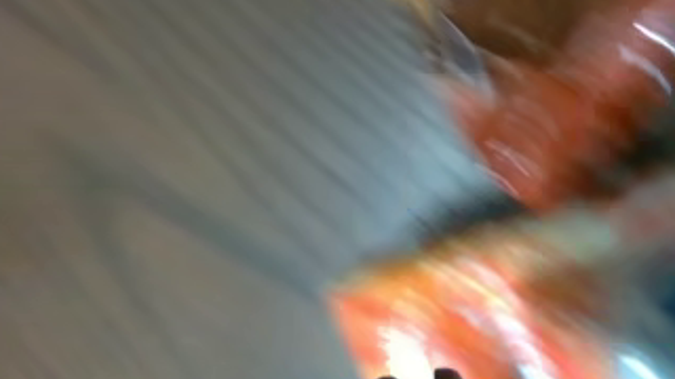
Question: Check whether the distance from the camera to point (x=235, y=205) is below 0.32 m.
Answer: yep

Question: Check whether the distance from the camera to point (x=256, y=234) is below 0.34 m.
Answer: yep

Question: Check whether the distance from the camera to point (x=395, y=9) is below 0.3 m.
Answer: yep

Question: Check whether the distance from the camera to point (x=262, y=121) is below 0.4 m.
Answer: yep

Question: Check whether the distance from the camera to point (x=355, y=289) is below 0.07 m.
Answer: nope

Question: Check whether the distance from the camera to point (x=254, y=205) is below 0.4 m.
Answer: yep

